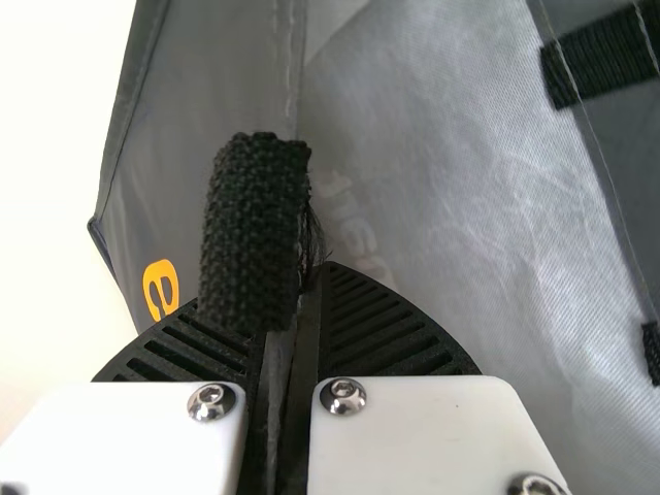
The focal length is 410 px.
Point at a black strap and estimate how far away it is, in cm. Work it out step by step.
Location: (608, 54)
Edge pixels: (595, 21), (617, 88)
Size in pixels = √((617 - 595)² + (88 - 21)²) = 71 px
True size ≈ 2.4 cm
Distance = focal length × true size / size in pixels = 410 × 2.4 / 71 = 13.9 cm
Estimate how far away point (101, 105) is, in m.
0.429
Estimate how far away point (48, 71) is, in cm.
40.9
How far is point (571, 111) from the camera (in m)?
0.158
